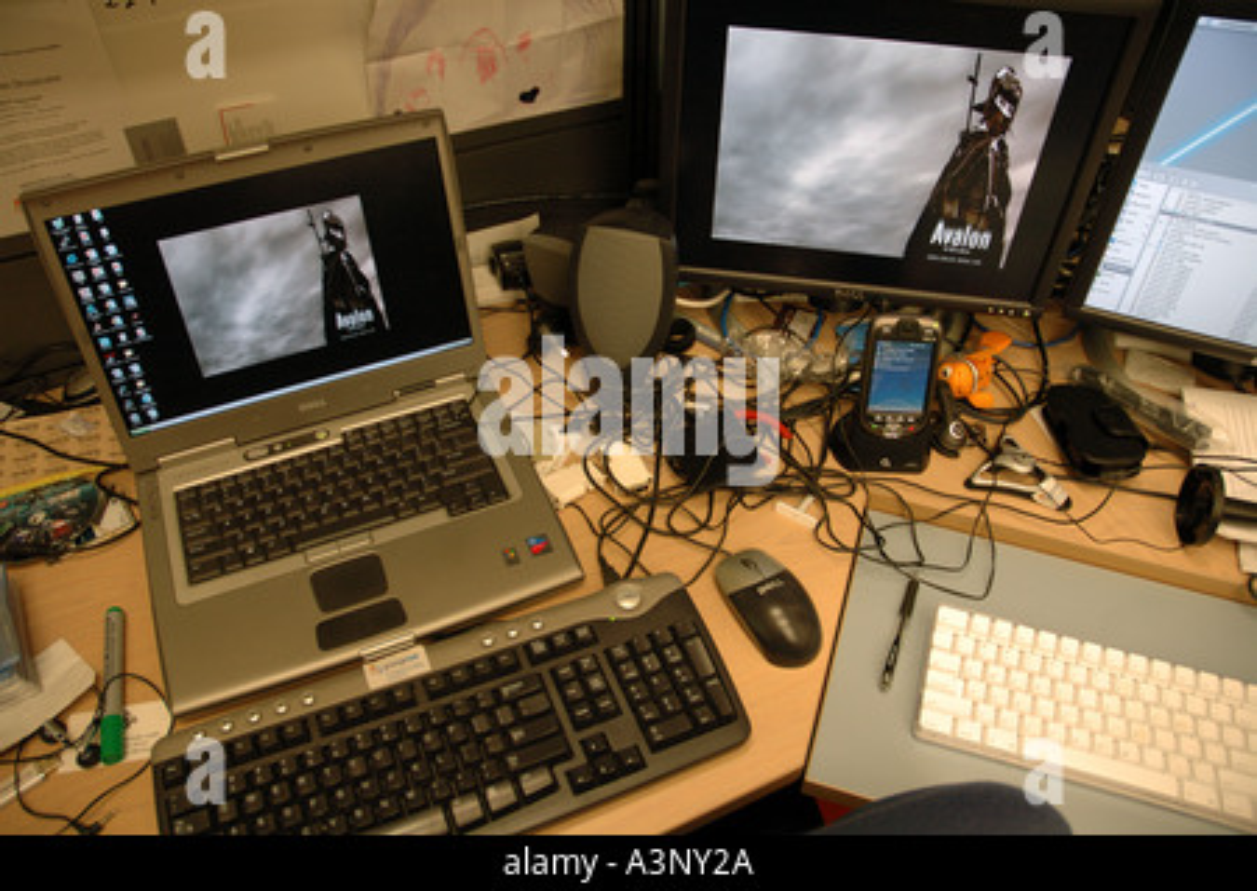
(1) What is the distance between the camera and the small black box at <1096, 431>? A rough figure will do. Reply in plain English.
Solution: The distance between the camera and the small black box at <1096, 431> comes out to 108 centimeters.
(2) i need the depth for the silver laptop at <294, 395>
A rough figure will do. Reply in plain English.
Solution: The photo places the silver laptop at <294, 395> at a depth of 101 centimeters.
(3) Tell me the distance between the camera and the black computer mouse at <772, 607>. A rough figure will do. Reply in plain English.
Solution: The camera sees the black computer mouse at <772, 607> at a depth of 95 centimeters.
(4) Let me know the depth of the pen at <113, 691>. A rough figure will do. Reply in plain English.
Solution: The camera is separated from the pen at <113, 691> by 90 centimeters.
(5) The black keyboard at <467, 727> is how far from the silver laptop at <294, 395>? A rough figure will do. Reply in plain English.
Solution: Measured in 3D, the distance from the silver laptop at <294, 395> to the black keyboard at <467, 727> is 33 centimeters.
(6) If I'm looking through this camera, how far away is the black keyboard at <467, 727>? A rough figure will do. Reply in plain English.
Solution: From the lens, the black keyboard at <467, 727> is about 86 centimeters away.
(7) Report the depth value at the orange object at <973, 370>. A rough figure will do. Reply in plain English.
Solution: The camera is separated from the orange object at <973, 370> by 113 centimeters.
